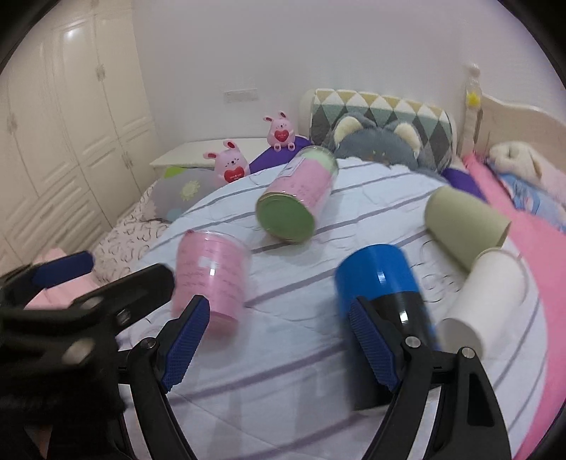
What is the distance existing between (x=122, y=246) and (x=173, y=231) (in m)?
0.975

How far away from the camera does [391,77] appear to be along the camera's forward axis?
2.399 feet

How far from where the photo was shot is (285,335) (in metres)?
0.168

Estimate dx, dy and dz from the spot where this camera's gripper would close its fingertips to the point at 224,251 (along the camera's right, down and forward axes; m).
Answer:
(-0.044, -0.029, 0.040)

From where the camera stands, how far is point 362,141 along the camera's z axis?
74.5 centimetres

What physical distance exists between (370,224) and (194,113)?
1.614 meters

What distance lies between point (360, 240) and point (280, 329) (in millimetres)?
135

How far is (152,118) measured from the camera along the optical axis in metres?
1.484

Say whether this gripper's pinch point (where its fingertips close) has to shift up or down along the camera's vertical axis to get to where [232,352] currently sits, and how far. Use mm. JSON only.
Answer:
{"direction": "down", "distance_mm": 53}

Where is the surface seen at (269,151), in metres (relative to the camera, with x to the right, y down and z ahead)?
(-0.036, -0.360, 0.823)

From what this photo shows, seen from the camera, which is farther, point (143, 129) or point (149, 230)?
point (143, 129)

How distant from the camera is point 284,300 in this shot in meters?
0.193

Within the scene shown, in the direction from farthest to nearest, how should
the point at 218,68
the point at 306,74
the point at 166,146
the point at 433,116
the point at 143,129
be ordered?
the point at 166,146
the point at 143,129
the point at 218,68
the point at 306,74
the point at 433,116

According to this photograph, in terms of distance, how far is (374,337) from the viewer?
8.4cm

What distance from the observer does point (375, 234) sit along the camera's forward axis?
24.2 centimetres

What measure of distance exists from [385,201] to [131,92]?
2022 millimetres

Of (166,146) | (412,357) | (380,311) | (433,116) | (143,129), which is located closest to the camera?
(412,357)

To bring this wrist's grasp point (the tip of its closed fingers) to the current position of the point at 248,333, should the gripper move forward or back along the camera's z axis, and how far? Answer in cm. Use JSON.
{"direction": "forward", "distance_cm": 4.2}

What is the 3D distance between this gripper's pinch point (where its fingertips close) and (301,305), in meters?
0.064

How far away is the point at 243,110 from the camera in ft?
3.955

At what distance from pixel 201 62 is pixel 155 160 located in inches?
31.14

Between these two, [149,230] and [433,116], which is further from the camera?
[149,230]

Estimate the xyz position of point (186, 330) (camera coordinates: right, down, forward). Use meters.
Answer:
(-0.041, 0.039, 0.086)

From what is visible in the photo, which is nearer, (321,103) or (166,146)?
(321,103)

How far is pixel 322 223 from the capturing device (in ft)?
0.866

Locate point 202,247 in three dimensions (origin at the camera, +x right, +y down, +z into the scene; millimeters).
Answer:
(-60, 4, 165)

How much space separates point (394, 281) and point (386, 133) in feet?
2.675
